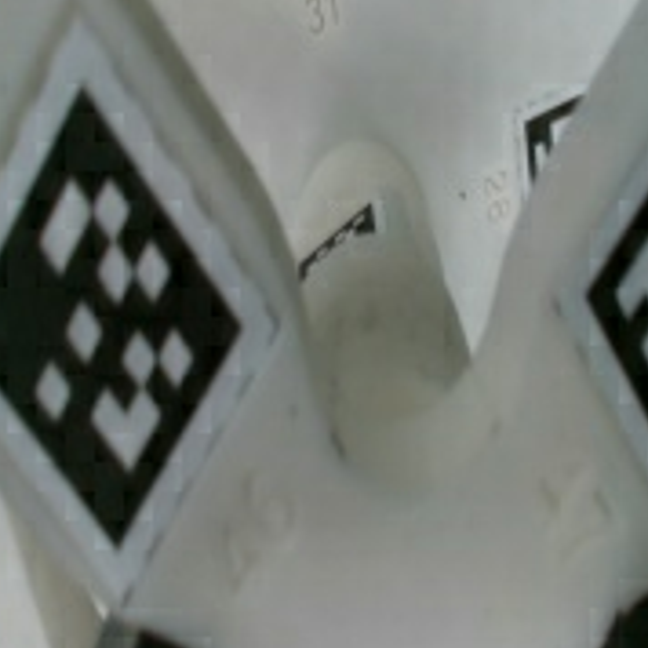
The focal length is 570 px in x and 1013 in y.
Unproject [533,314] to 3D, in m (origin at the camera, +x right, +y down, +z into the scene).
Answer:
(0.022, -0.001, 0.059)

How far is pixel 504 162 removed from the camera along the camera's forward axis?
174mm

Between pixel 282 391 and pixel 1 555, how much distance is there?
14.1 cm

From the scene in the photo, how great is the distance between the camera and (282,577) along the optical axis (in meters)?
0.07

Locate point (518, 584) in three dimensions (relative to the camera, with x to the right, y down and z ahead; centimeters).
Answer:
(2.2, 1.7, 6.5)

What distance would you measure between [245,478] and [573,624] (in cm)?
3.9

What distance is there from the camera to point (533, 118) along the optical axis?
17.1 centimetres

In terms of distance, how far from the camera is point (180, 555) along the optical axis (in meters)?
0.07

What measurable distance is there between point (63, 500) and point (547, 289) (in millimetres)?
52

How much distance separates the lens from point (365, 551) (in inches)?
2.56

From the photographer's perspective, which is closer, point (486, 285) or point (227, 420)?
point (227, 420)

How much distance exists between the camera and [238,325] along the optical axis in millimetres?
60

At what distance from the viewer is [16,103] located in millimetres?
55

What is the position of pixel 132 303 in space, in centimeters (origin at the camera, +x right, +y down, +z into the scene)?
(-1.9, -0.1, 5.9)

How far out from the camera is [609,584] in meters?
0.07

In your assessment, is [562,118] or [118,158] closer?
[118,158]

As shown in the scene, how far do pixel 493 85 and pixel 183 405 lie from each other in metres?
0.13

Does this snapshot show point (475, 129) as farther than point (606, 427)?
Yes

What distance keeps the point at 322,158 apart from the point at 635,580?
0.12 m

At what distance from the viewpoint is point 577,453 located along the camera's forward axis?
0.202 ft

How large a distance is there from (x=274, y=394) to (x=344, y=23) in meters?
0.12
